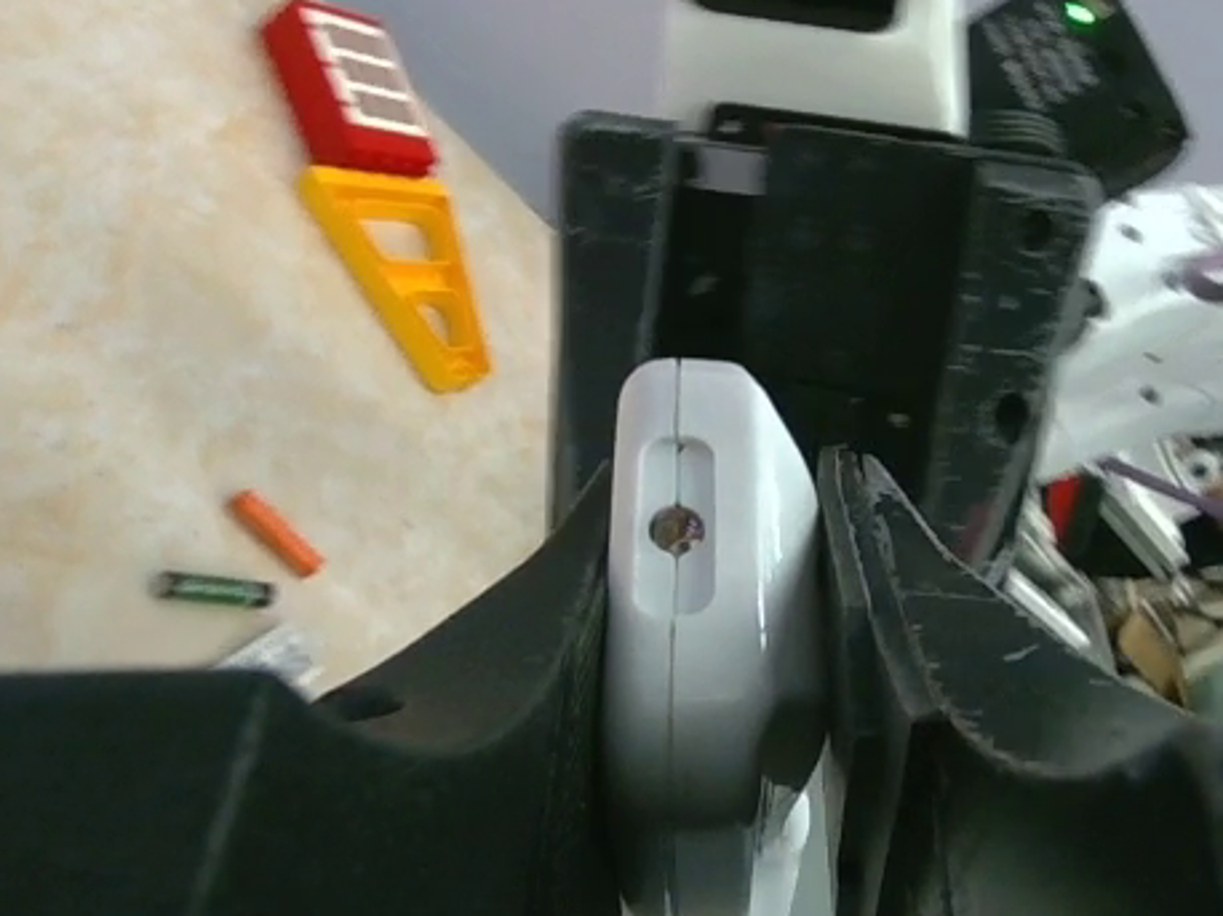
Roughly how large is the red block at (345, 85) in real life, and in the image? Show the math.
Physical size ≈ 10.0 cm
Edges: (311, 2), (381, 173)
Size in the image = sqrt((381 - 311)^2 + (173 - 2)^2) = 185 px
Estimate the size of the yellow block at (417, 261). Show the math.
Physical size ≈ 12.5 cm
Edges: (357, 171), (490, 371)
Size in the image = sqrt((490 - 357)^2 + (371 - 171)^2) = 240 px
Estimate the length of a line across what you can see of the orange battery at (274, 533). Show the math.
Physical size ≈ 4.3 cm
Edges: (236, 495), (313, 572)
Size in the image = sqrt((313 - 236)^2 + (572 - 495)^2) = 109 px
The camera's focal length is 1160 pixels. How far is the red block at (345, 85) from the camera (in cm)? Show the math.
Distance = focal length * physical size / size in the image = 1160 * 10.0 / 185 = 62.7 cm
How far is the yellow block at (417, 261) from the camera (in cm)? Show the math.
Distance = focal length * physical size / size in the image = 1160 * 12.5 / 240 = 60.4 cm
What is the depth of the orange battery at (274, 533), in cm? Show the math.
Distance = focal length * physical size / size in the image = 1160 * 4.3 / 109 = 45.8 cm
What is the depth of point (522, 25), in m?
0.741
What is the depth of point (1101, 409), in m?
0.508
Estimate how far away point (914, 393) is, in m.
0.211
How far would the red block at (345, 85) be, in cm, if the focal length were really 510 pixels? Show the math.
Distance = focal length * physical size / size in the image = 510 * 10.0 / 185 = 27.6 cm
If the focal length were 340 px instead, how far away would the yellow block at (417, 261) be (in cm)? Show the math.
Distance = focal length * physical size / size in the image = 340 * 12.5 / 240 = 17.7 cm
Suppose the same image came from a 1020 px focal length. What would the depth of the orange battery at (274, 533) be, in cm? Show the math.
Distance = focal length * physical size / size in the image = 1020 * 4.3 / 109 = 40.2 cm
